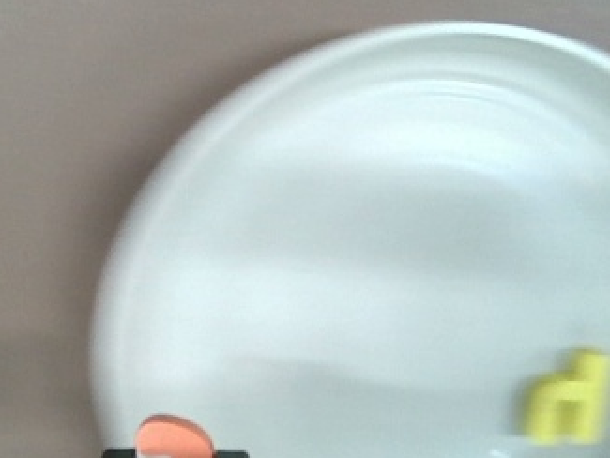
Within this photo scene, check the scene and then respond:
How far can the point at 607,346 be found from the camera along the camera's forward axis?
0.25 m

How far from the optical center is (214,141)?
198 millimetres

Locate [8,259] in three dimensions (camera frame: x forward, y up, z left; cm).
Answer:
(21.8, -1.0, 9.2)

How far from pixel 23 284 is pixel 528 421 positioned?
0.573 feet

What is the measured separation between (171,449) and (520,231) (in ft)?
0.46

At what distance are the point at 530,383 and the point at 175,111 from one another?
14.9 centimetres

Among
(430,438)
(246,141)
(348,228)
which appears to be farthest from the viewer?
(430,438)

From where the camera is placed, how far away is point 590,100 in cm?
22.0

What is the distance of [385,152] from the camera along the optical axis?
0.736 feet

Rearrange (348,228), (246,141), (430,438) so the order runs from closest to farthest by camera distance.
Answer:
(246,141)
(348,228)
(430,438)

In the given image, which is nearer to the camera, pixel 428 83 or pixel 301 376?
pixel 428 83

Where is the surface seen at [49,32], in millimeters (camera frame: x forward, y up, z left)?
(203, 57, 74)

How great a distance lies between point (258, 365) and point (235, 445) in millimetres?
30

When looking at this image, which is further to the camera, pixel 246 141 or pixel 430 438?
pixel 430 438

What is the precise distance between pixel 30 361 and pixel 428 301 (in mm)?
131

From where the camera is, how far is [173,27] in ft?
0.69

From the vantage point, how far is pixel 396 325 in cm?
24.1

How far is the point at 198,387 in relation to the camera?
0.765 feet

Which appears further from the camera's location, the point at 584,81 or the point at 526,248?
the point at 526,248

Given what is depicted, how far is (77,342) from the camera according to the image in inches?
9.00

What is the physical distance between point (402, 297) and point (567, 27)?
96 millimetres

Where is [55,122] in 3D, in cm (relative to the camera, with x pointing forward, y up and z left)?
(21.0, 3.2, 7.4)

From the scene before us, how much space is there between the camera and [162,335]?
222 millimetres
